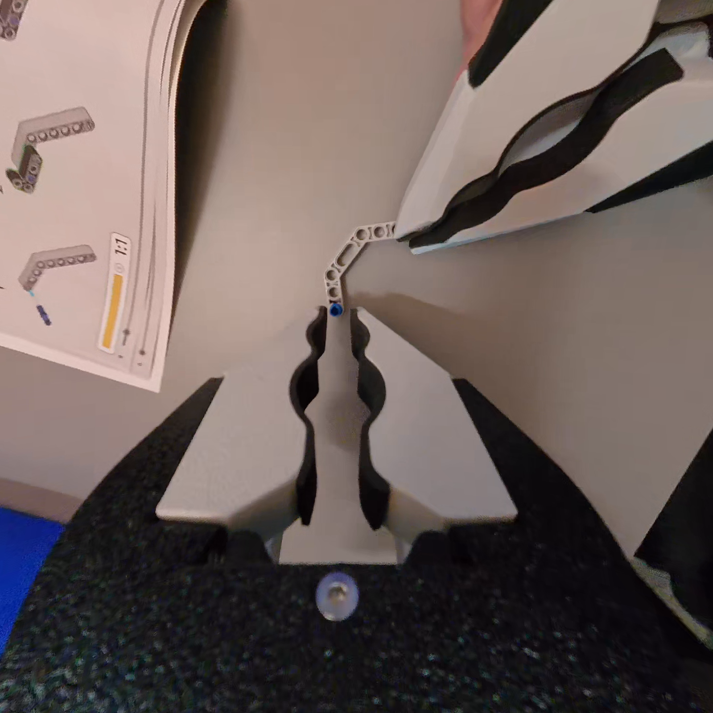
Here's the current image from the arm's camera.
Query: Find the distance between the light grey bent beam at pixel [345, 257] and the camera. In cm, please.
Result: 17.0 centimetres
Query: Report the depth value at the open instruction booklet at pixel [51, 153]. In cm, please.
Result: 14.3 centimetres
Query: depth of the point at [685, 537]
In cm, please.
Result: 21.3 centimetres
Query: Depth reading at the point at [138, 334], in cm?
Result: 18.0 centimetres
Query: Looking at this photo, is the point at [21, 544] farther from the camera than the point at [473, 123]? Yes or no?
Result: yes
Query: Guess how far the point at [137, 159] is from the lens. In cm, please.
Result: 14.1 centimetres
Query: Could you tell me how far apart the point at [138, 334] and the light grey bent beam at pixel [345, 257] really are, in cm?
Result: 11.3 centimetres
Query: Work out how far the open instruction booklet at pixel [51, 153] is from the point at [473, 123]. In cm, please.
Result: 16.7 centimetres
